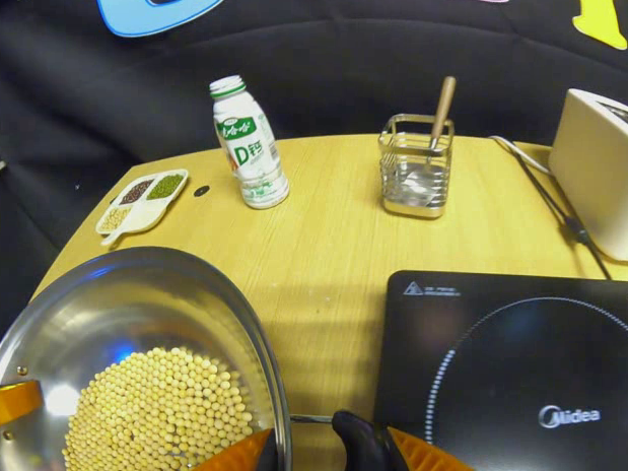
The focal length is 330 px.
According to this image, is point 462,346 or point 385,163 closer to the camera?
point 462,346

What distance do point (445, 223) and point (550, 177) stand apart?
22.7 centimetres

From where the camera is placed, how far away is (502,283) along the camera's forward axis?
230 mm

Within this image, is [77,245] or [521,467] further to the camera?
[77,245]

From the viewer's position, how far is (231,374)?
0.592 ft

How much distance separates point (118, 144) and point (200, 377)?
0.71 metres

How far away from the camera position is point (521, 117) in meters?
0.56

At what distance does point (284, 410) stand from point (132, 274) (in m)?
0.15

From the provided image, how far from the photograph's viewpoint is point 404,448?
9.8 cm

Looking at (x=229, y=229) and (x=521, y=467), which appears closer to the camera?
(x=521, y=467)

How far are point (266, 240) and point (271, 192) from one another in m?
0.08

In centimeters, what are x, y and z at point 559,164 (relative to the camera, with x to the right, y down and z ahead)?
(34.4, -13.6, 36.3)

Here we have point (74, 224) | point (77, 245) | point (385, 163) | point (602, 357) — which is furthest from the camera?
point (74, 224)

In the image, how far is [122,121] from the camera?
60.0 cm

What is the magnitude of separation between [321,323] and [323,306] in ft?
0.07

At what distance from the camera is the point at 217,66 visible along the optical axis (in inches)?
22.52

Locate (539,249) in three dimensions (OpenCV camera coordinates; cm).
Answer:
(25.3, 0.5, 30.6)

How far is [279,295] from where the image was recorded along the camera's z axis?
0.33 metres

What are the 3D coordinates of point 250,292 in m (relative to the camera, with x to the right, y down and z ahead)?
(-0.069, 0.068, 0.339)

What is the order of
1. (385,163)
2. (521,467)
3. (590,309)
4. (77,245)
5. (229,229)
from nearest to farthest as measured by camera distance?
(521,467) < (590,309) < (385,163) < (229,229) < (77,245)

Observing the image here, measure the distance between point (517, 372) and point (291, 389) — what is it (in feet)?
0.60

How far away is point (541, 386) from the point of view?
157 mm

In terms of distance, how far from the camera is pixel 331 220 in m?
0.40
